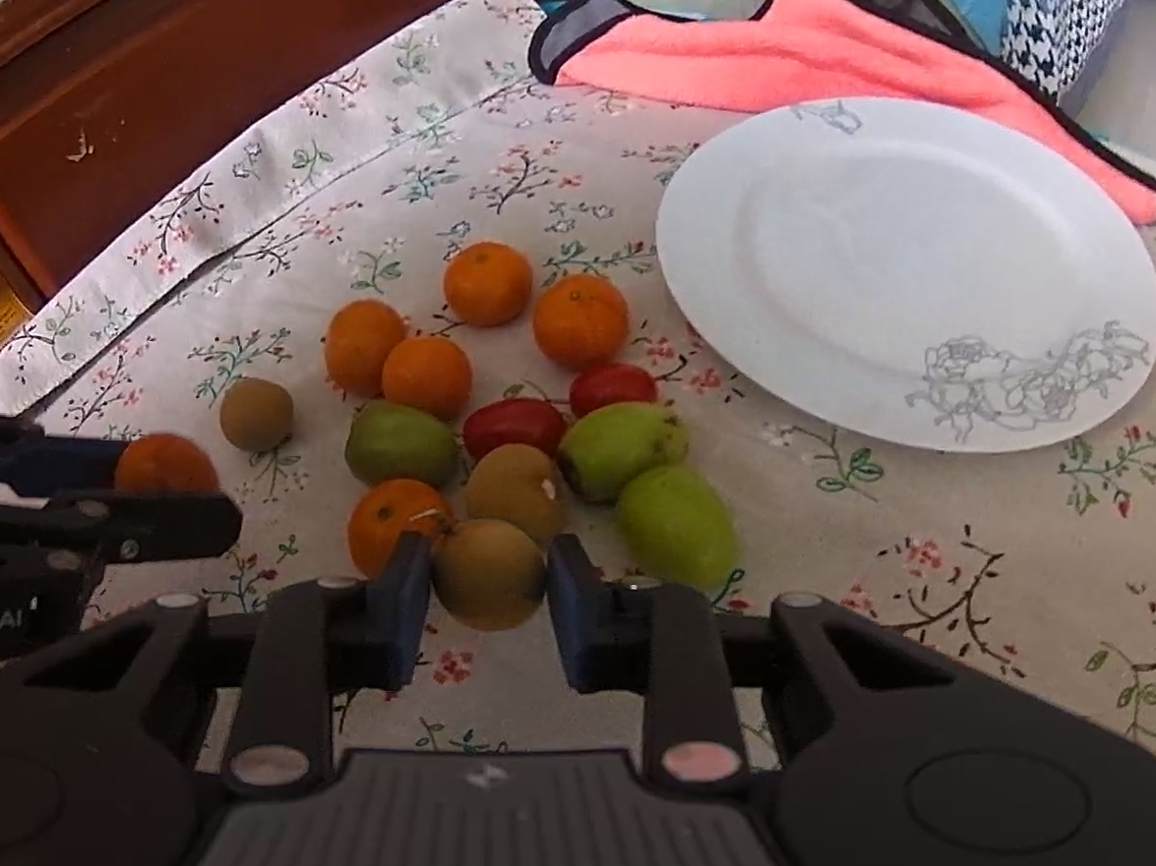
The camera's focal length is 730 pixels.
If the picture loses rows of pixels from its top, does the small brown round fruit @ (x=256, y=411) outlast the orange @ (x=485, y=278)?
yes
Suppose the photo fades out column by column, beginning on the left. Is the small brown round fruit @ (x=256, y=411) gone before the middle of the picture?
yes
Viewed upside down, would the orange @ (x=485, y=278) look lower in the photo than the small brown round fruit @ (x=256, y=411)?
yes
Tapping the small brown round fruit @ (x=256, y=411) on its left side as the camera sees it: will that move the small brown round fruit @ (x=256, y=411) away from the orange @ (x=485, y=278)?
no
